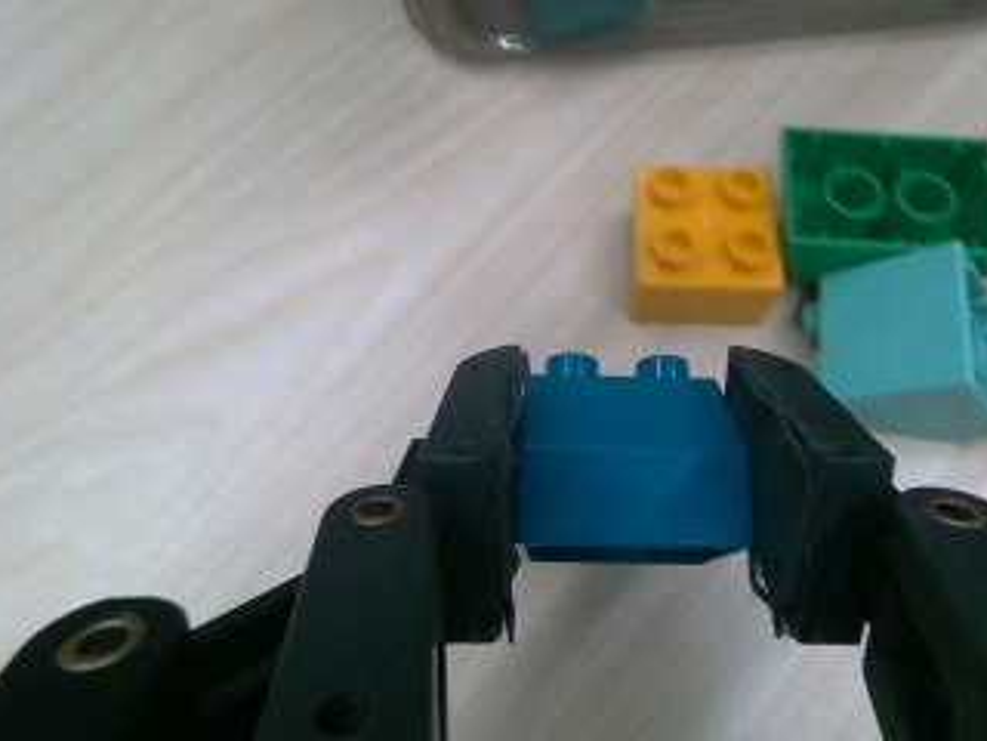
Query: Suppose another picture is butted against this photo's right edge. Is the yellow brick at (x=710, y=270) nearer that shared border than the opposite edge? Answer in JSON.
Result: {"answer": "yes"}
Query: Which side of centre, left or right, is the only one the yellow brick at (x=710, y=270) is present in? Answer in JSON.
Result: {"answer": "right"}
